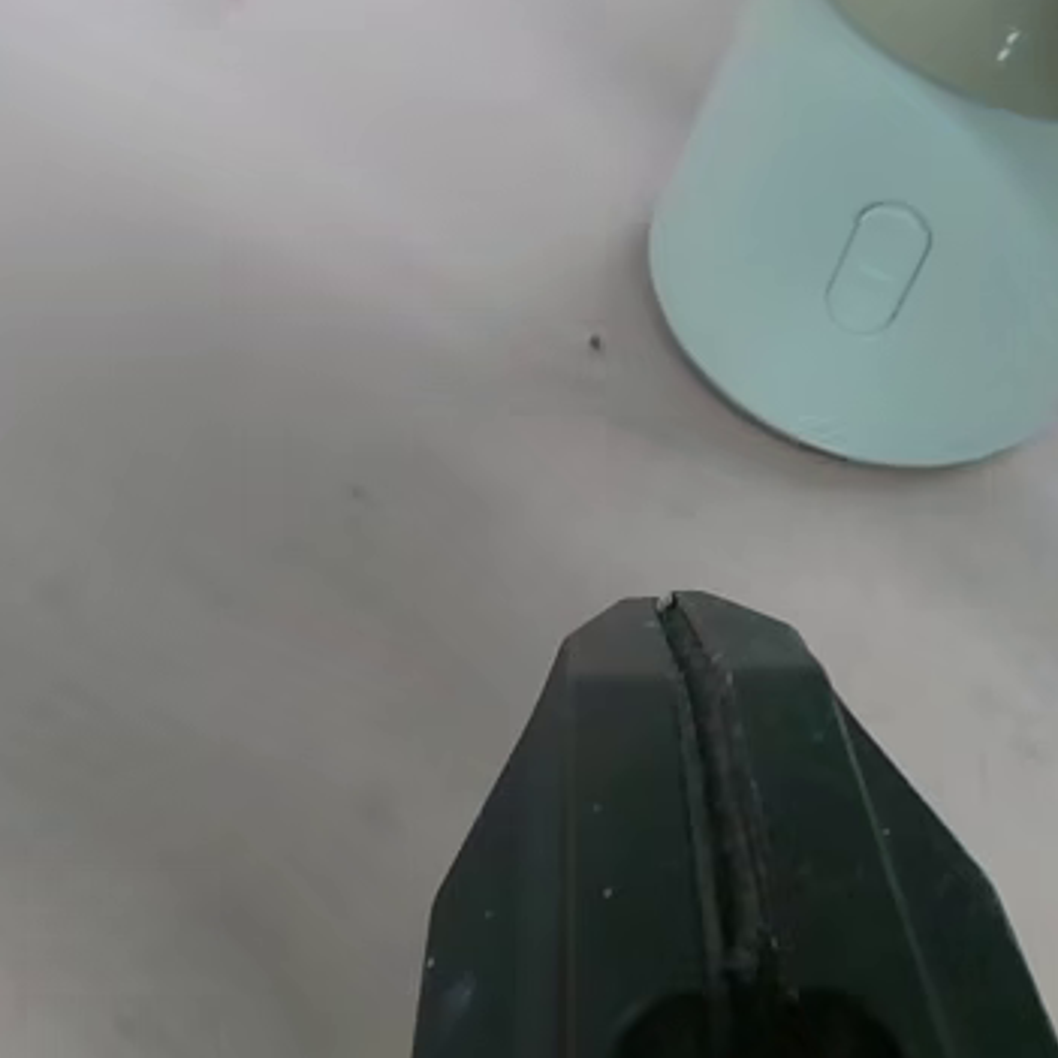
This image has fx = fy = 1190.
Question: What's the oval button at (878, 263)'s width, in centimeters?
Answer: I'd say 1.1 centimeters.

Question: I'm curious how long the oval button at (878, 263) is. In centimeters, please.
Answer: It's about 1.9 centimeters long.

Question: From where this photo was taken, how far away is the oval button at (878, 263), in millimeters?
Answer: 171 millimeters, roughly.

